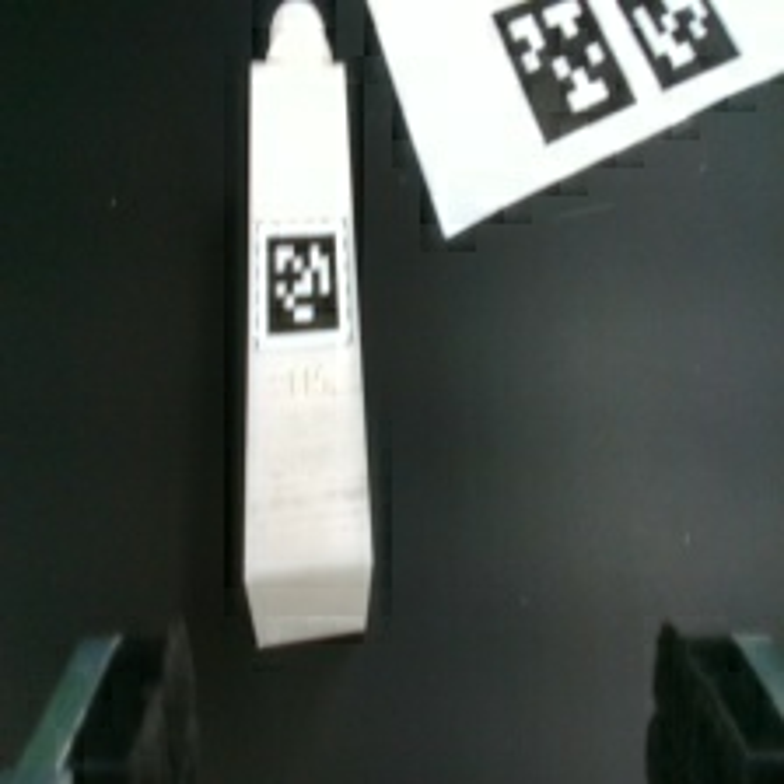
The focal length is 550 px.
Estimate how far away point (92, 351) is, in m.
0.18
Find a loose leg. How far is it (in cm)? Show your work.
Pixel: (306, 351)
Edge pixels: (250, 323), (358, 323)
Apparent size = 358 - 250 = 108 px
Physical size ~ 3.0 cm
Depth = focal length * physical size / apparent size = 550 * 3.0 / 108 = 15.3 cm
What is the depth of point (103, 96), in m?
0.22
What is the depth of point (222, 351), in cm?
18.7
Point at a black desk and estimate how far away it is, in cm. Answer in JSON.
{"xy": [526, 491], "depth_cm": 18.1}
